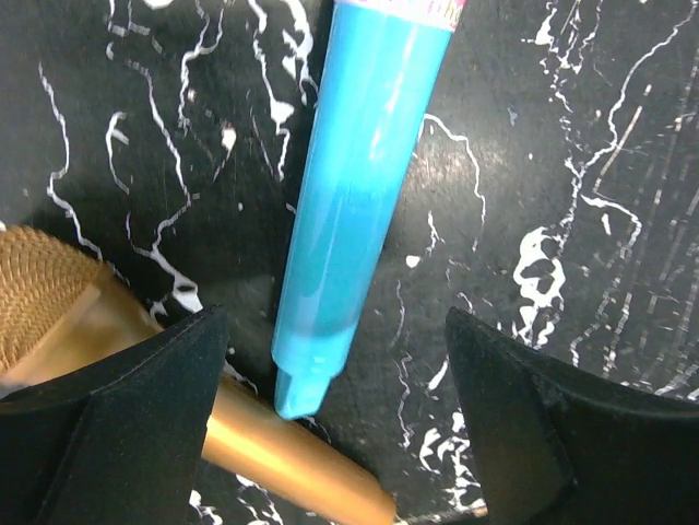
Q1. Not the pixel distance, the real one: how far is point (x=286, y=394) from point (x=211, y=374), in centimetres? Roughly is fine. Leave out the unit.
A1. 6

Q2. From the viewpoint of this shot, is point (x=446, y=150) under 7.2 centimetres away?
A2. no

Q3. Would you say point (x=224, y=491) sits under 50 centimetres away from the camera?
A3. yes

